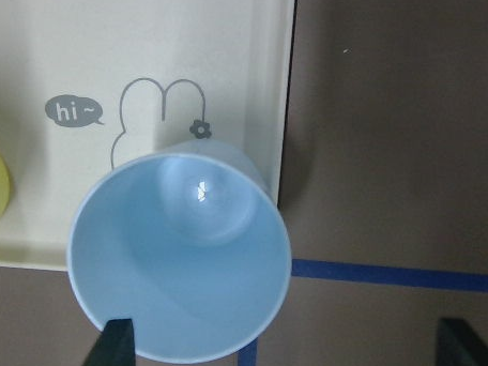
How far must you still advance to be level with the speech bubble? Give it in m. A rough figure will do. Number only.
0.09

Compute the lateral displacement of the light blue cup from the center of the fingertips. Give it in m. A rough figure will do.
0.05 left

Right or left: which way to slide the gripper toward the speech bubble?
left

Is the light blue cup beyond where the jaws end up after a 0.11 m advance along their pointing direction?
nope

How far is the speech bubble displaced vertically from the end effector's aim, in the end effector frame? Give it in m. A rough figure will do.
0.07 up

